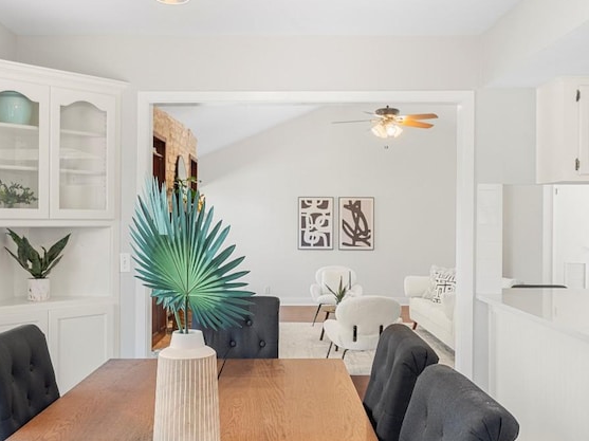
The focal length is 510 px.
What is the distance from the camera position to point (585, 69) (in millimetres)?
2751

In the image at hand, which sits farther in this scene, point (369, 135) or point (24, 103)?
point (369, 135)

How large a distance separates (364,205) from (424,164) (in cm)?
129

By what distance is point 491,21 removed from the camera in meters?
2.93

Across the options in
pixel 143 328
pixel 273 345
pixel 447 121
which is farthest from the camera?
pixel 447 121

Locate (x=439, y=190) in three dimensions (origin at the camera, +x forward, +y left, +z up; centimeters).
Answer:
(898, -253, 52)

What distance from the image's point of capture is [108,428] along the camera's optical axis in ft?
4.74

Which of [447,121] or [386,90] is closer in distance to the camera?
[386,90]

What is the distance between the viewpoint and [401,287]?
28.9 ft

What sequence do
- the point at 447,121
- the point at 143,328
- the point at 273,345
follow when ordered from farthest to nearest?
the point at 447,121
the point at 143,328
the point at 273,345

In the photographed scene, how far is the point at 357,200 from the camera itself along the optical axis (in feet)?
29.0

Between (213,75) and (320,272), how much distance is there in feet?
15.2

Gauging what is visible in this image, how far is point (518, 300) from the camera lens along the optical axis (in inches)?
111

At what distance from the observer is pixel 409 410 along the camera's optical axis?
139 cm

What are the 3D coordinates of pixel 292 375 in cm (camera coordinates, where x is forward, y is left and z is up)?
(201, 1, -62)

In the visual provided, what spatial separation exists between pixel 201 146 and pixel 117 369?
636 centimetres

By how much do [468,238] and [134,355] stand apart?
216cm

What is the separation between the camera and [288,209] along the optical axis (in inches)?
349

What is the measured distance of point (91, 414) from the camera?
1561 millimetres

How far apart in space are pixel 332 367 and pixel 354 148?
7079mm

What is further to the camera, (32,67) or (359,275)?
(359,275)

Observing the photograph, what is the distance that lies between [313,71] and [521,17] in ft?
3.83

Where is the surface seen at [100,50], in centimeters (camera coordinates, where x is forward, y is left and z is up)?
(316, 120, 106)
